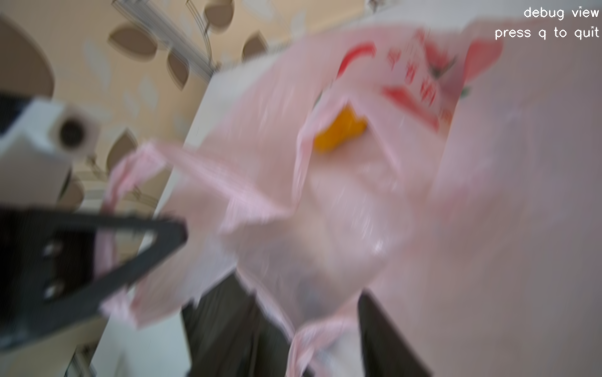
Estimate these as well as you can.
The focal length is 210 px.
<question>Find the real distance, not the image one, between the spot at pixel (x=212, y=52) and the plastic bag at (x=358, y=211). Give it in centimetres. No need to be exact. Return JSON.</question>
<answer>{"answer_cm": 62}</answer>
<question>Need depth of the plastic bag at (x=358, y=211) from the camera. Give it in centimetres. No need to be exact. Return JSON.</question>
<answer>{"answer_cm": 26}</answer>
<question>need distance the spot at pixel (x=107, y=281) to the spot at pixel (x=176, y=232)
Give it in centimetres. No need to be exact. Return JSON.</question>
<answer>{"answer_cm": 4}</answer>
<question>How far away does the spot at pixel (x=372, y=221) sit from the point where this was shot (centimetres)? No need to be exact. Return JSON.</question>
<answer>{"answer_cm": 25}</answer>
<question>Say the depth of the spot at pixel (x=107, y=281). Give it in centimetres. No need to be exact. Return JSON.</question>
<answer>{"answer_cm": 12}</answer>
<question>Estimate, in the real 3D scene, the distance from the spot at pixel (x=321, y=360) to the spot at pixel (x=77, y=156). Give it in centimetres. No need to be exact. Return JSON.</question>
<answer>{"answer_cm": 27}</answer>
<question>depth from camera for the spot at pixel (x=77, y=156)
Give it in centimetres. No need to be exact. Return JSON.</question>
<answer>{"answer_cm": 16}</answer>
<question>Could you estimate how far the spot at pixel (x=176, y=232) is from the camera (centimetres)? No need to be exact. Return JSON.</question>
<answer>{"answer_cm": 14}</answer>
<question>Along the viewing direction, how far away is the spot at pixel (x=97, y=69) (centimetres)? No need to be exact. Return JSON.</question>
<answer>{"answer_cm": 47}</answer>
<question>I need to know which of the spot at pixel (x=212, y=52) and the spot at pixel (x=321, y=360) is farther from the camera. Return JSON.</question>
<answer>{"answer": "spot at pixel (x=212, y=52)"}</answer>
